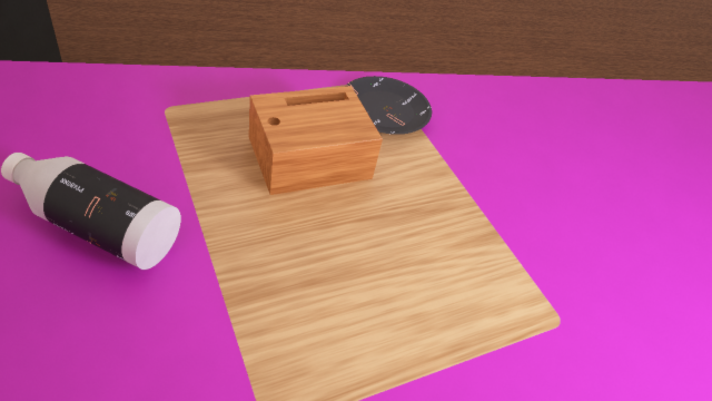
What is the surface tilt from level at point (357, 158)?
Roughly 90 degrees.
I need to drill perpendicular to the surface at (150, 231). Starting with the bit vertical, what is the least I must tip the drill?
Roughly 89 degrees.
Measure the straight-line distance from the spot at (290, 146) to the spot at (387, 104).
Roughly 9.1 in.
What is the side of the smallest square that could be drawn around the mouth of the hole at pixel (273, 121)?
Roughly 0.6 in.
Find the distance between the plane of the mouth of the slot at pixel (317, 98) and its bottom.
Roughly 0.5 in.
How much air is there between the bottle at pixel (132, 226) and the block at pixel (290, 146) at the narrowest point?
Roughly 4.3 in.
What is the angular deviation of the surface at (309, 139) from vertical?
Roughly 90 degrees.
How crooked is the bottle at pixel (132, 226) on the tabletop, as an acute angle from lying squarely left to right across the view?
Roughly 25 degrees.
